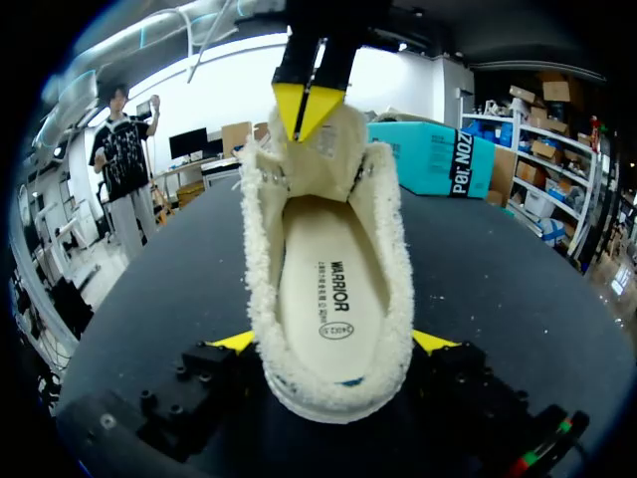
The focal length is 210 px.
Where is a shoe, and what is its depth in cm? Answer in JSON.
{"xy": [328, 268], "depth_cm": 13.0}
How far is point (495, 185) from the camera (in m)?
1.523
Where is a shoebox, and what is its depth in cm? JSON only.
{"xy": [441, 159], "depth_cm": 33.7}
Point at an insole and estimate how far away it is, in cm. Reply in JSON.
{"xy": [332, 289], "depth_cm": 12.0}
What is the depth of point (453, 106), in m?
2.597
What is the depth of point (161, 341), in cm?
10.6
